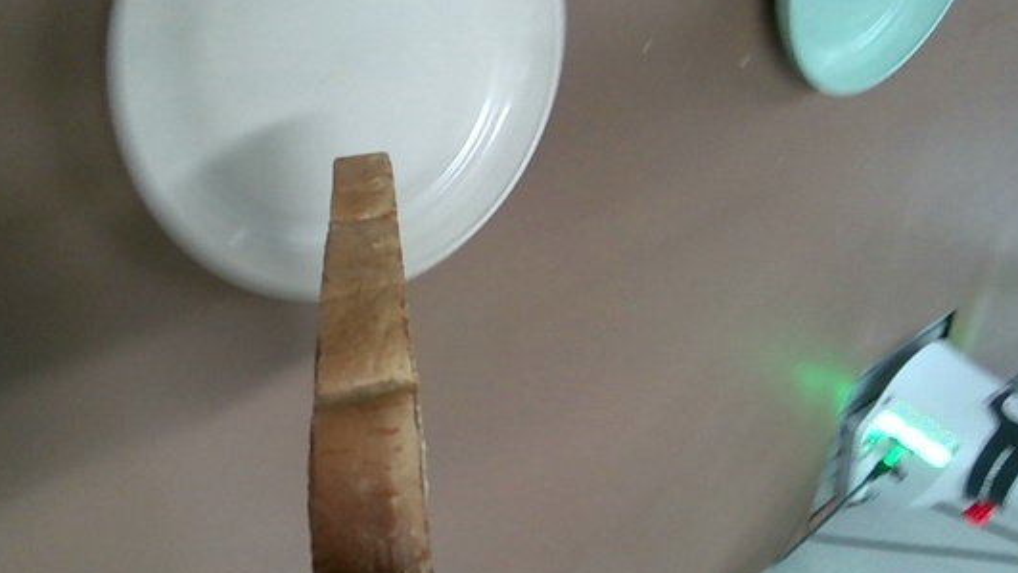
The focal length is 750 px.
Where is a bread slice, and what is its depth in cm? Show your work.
Location: (372, 405)
Opposite edges: (311, 429), (420, 420)
Size in the image = sqrt((420 - 311)^2 + (429 - 420)^2) = 109 px
True size ≈ 1.7 cm
Distance from the camera = focal length * true size / size in the image = 750 * 1.7 / 109 = 11.7 cm
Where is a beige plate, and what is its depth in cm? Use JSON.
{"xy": [252, 4], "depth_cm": 28.7}
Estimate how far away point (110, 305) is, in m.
0.32
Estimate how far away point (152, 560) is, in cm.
38.8
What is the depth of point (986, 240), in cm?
82.1
